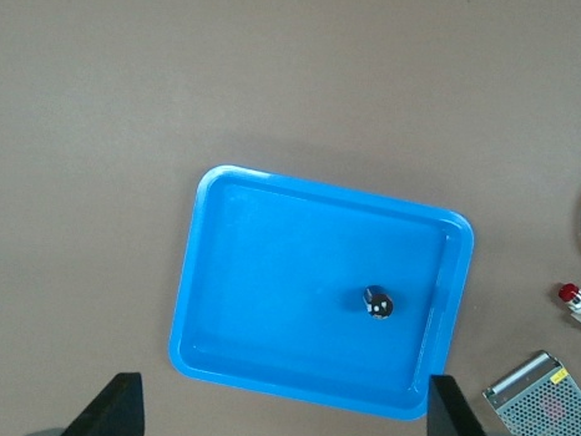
Q1. the depth at pixel column 479, row 355, in inches? Tell me briefly.
A1. I'd say 24.0 inches.

Q2. How much more distant from the viewpoint is pixel column 117, row 163 than pixel column 90, row 435, in inches? Tell me briefly.
A2. Pixel column 117, row 163 is 19.1 inches farther back.

Q3. Estimate depth: pixel column 536, row 59. Give it in inches. Tell me briefly.
A3. Roughly 22.7 inches from the viewpoint.

